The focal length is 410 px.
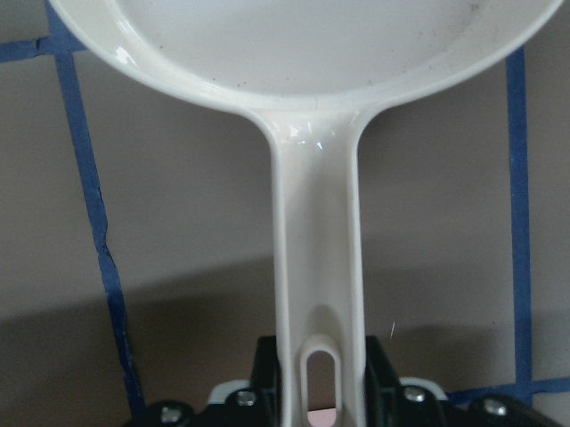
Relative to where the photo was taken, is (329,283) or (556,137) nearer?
(329,283)

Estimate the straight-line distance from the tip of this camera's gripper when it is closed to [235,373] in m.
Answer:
0.102

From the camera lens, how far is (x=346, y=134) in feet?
0.519

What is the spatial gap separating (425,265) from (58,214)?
21.1cm

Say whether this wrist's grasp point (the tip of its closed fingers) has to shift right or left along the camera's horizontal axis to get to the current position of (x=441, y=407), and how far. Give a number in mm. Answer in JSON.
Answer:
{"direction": "right", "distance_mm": 27}

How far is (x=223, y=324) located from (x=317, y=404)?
71mm

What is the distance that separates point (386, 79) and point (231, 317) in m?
0.155

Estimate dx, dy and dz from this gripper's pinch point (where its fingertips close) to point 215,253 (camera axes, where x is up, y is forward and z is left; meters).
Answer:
(0.035, 0.078, 0.053)

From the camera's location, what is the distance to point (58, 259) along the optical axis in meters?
0.240

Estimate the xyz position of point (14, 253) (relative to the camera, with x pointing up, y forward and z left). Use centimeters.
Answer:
(-2.4, 24.0, 15.8)

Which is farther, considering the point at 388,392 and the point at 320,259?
the point at 320,259

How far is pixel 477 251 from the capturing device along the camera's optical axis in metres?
0.235

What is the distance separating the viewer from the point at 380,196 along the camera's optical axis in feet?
0.756

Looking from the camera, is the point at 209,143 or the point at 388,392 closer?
the point at 388,392

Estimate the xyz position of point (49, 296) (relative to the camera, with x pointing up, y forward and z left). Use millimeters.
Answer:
(-49, 244, 140)

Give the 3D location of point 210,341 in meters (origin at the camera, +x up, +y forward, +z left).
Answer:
(-0.076, 0.245, 0.045)

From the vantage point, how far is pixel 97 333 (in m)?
0.247

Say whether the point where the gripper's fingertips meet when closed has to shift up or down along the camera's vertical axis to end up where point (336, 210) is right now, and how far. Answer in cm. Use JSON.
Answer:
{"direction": "up", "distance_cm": 5.9}

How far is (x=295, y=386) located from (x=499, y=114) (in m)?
0.183

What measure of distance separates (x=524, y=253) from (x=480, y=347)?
6.0 cm

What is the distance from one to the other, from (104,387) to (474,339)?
222mm

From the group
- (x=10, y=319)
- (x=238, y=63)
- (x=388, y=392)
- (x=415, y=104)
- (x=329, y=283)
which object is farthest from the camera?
(x=10, y=319)

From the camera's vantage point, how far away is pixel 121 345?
247mm

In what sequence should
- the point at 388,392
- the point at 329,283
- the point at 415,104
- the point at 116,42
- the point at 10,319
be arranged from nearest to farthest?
the point at 388,392, the point at 329,283, the point at 116,42, the point at 415,104, the point at 10,319

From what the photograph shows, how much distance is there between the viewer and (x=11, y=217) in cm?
23.6

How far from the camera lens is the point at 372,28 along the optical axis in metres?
0.196

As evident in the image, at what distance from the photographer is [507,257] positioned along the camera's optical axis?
9.27 inches
